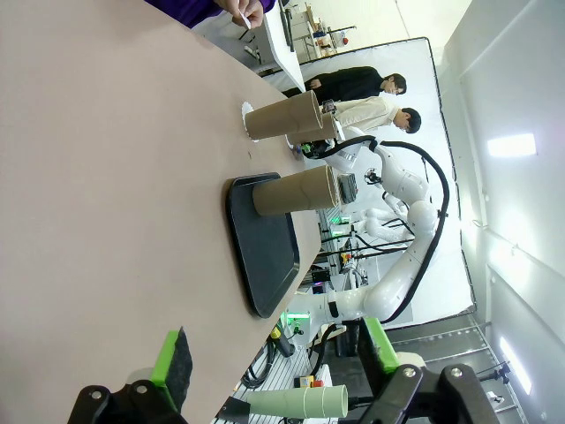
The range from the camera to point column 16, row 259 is 17.4 centimeters.
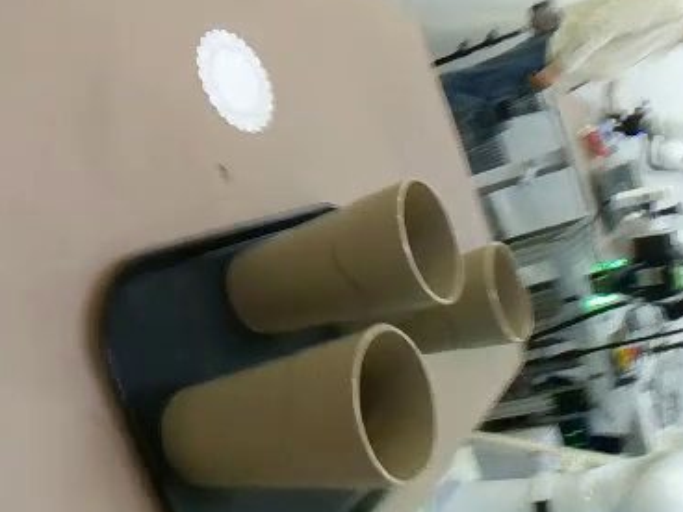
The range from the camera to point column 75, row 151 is 40.2 centimeters.
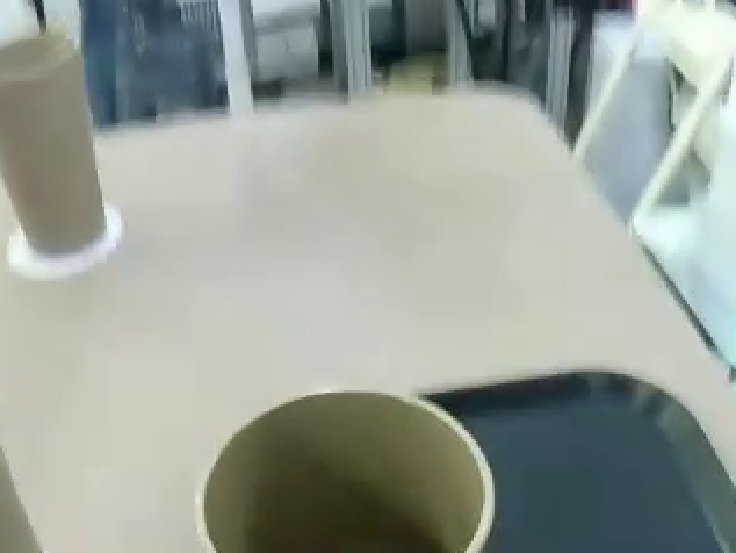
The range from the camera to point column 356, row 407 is 26.7 centimeters.
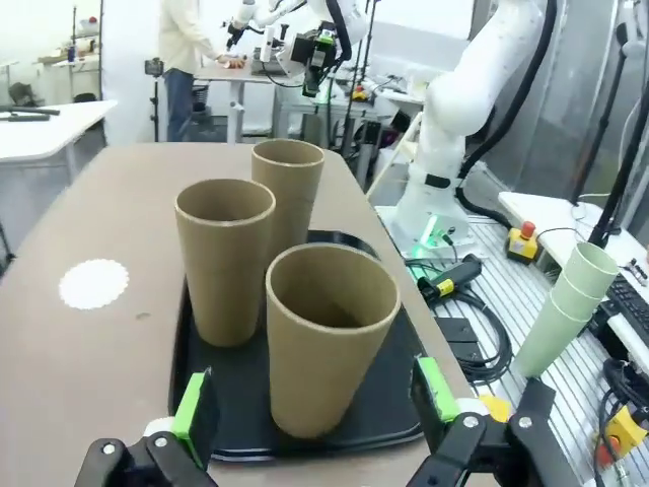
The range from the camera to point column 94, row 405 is 27.6 centimeters.
